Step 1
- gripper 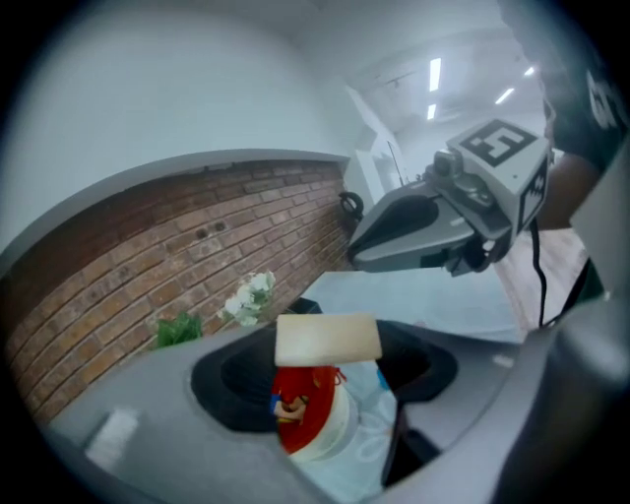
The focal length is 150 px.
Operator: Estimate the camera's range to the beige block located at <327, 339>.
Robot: About 7.3 centimetres.
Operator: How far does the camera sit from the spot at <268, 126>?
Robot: About 50.5 centimetres.
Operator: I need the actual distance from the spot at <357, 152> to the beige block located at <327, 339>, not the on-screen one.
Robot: About 132.5 centimetres.
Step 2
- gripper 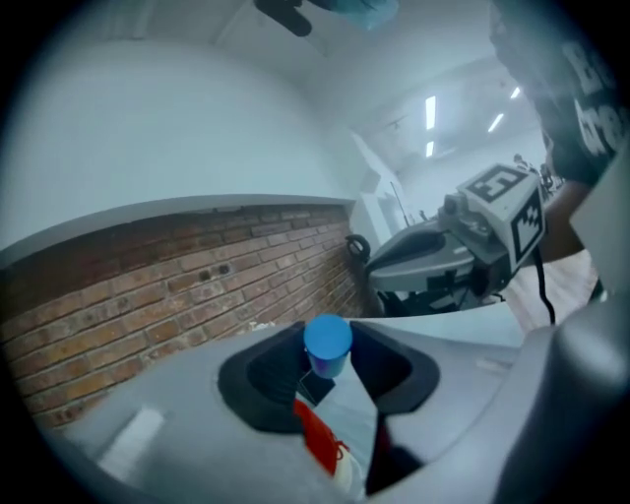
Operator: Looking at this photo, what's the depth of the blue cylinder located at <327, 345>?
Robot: About 9.5 centimetres.
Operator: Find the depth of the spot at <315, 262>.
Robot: About 82.7 centimetres.
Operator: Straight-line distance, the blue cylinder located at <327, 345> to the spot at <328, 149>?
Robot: About 133.5 centimetres.
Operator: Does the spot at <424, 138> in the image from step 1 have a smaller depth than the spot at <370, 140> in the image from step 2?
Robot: No.
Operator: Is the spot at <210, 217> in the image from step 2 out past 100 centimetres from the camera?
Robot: No.
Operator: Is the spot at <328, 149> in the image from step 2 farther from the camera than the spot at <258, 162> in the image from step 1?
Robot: Yes.
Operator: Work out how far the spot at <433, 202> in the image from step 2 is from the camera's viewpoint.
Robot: About 375.1 centimetres.
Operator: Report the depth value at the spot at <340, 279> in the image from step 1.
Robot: About 71.4 centimetres.
